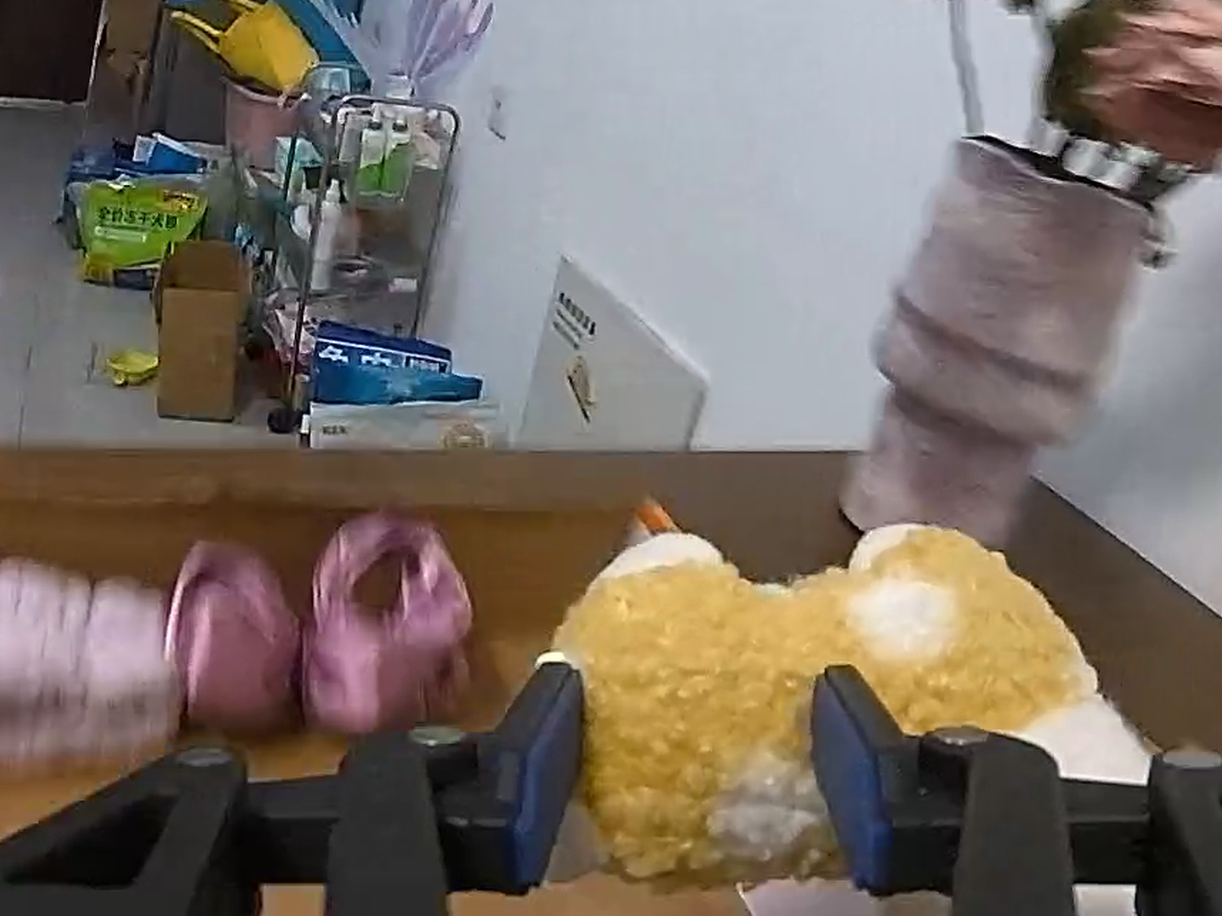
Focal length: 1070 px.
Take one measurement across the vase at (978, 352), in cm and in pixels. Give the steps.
True size ≈ 12.4 cm
Endpoints: (887, 319), (1094, 395)
Apparent size = √((1094 − 887)² + (395 − 319)²) = 221 px
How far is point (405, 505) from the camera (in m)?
0.385
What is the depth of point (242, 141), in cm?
235.4
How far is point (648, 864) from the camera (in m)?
0.134
